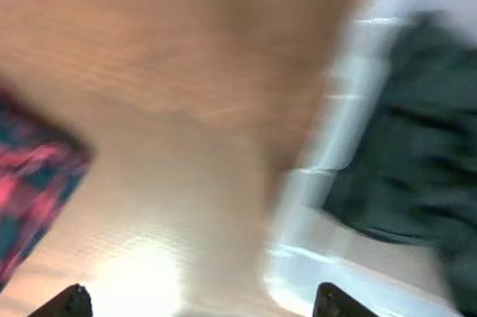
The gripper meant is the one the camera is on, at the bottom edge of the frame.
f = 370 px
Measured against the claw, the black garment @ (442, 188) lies right.
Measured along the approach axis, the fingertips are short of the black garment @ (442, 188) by 9 inches.
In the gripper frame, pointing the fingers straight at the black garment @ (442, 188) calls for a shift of 9 inches to the right and 3 inches down.
